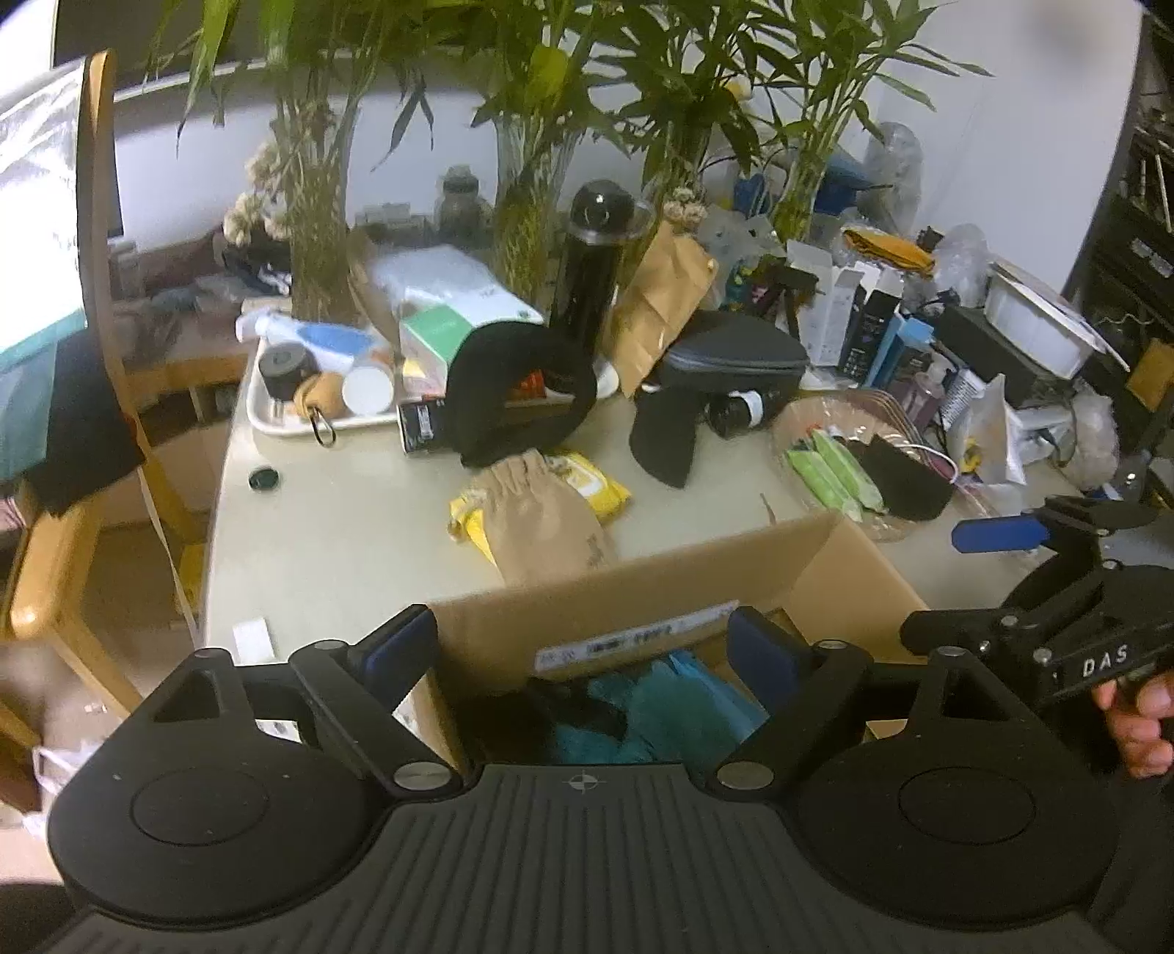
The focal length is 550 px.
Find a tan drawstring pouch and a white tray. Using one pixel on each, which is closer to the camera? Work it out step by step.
Tan drawstring pouch: at (543, 514), depth ≈ 43.3 cm
White tray: at (257, 410), depth ≈ 50.5 cm
Compare the depths: 43.3 < 50.5
Closer to the camera: tan drawstring pouch
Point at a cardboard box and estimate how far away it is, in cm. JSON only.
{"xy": [660, 587], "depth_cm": 27.3}
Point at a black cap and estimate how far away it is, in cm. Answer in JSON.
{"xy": [513, 396], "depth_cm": 47.5}
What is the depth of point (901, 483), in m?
0.56
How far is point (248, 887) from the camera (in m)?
0.04
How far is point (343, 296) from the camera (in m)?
0.59
